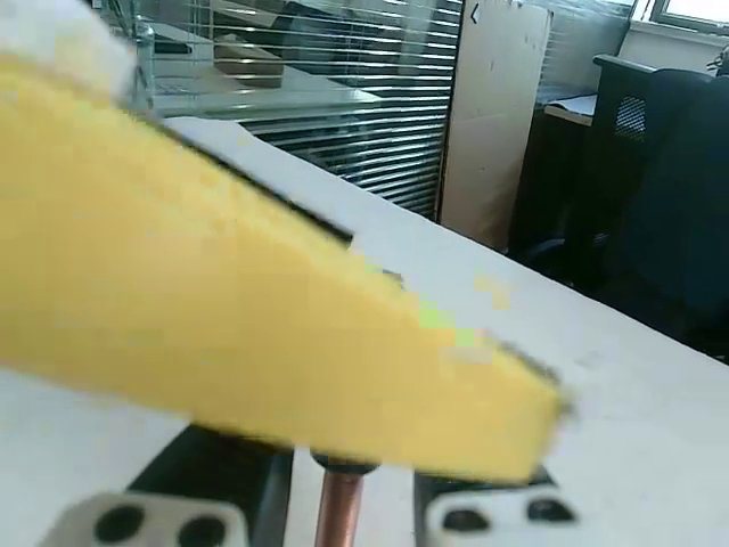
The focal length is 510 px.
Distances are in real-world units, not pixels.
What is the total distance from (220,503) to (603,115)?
64.1 centimetres

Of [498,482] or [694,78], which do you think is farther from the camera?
[694,78]

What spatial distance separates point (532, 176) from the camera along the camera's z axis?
6.400 feet

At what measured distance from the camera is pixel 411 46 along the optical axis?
1292 millimetres

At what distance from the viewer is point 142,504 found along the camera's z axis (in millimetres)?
74

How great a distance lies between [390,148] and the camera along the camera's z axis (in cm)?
140.7

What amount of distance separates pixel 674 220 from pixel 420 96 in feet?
3.251

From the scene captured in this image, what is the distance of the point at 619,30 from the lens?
1.834 meters

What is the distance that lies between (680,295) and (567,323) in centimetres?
16.2

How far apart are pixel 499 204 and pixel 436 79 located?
61.9 cm

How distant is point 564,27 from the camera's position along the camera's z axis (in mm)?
1615

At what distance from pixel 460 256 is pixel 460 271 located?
3.1 centimetres

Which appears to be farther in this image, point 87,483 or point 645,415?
point 645,415

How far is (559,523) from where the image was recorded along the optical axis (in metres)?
0.074

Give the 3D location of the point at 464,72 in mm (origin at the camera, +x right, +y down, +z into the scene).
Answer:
(242, -550, 1405)

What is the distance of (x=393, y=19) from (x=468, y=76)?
0.994 ft

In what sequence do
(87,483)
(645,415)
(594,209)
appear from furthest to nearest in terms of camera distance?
(594,209), (645,415), (87,483)

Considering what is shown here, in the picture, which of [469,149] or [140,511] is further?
[469,149]

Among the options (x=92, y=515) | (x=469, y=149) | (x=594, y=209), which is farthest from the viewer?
(x=469, y=149)

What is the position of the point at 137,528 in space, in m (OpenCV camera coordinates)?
(-0.033, 0.035, 0.070)

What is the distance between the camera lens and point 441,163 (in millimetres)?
1557

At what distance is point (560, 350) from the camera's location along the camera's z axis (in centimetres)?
40.9

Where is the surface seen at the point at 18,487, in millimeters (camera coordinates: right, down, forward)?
(-162, 97, 232)
